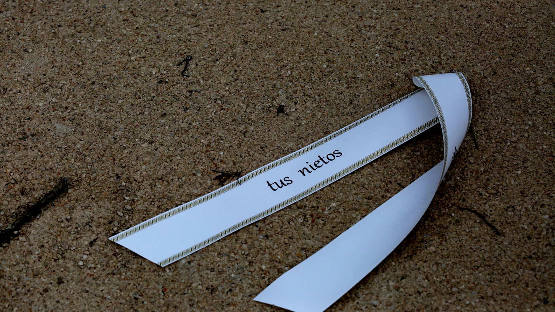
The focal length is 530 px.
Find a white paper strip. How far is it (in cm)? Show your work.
Pixel: (281, 182)
Endpoints: (134, 251), (432, 107)
Size in the image = sqrt((432 - 134)^2 + (251 - 107)^2) = 331 px
Real size ≈ 32.0 cm
Distance = focal length * real size / size in the image = 530 * 32.0 / 331 = 51.2 cm
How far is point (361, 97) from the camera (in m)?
0.575
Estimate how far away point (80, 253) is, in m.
0.485
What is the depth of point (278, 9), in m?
0.638
